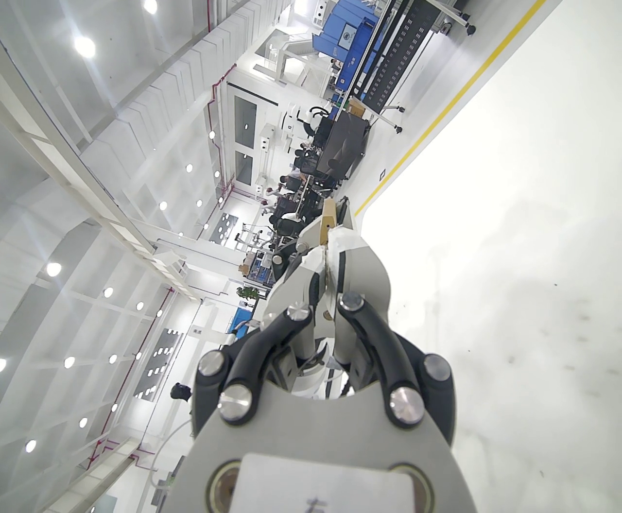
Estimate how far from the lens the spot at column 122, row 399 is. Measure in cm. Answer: The spot at column 122, row 399 sits about 484.0 cm away.
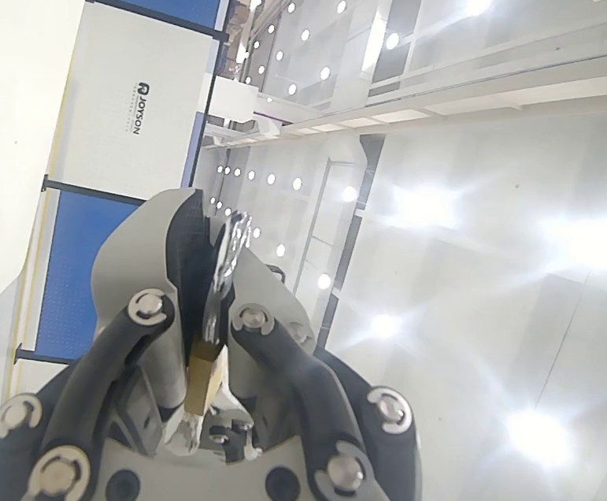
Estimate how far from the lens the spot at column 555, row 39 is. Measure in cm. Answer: The spot at column 555, row 39 sits about 423.0 cm away.
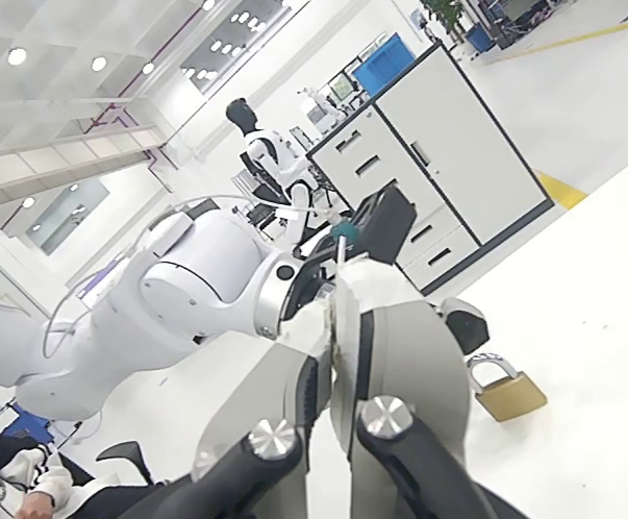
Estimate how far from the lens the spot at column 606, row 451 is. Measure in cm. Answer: The spot at column 606, row 451 sits about 30.3 cm away.
